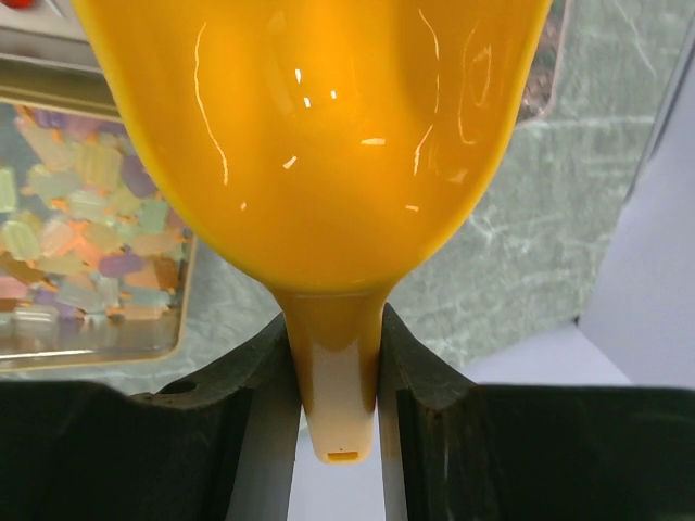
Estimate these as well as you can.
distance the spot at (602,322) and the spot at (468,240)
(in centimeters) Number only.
33.9
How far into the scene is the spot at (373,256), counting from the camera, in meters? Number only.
0.090
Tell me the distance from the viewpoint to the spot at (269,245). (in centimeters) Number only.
8.7
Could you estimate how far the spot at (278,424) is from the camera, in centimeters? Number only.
9.1
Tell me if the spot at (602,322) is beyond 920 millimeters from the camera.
nope
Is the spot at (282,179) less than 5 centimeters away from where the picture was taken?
nope
